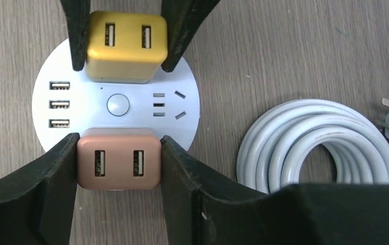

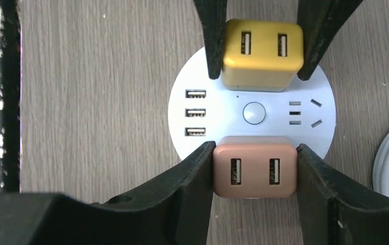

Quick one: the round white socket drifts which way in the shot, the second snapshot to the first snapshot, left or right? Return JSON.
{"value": "left"}

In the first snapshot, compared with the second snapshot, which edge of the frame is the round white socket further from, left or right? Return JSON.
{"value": "right"}

